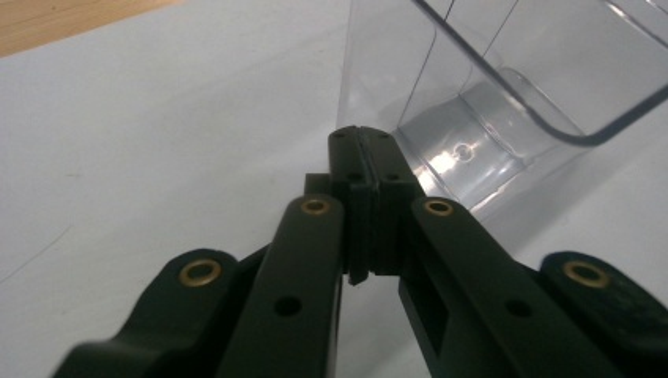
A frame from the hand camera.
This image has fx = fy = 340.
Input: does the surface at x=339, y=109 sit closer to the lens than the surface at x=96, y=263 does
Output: nope
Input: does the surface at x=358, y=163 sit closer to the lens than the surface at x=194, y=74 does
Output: yep
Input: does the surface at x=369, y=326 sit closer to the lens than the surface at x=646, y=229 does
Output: yep
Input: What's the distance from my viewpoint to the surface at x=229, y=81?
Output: 17.5 centimetres
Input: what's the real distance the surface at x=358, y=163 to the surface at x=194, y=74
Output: 12.2 centimetres
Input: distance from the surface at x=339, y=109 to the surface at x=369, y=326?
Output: 10.4 centimetres
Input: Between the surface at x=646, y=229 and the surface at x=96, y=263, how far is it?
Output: 24.0 centimetres
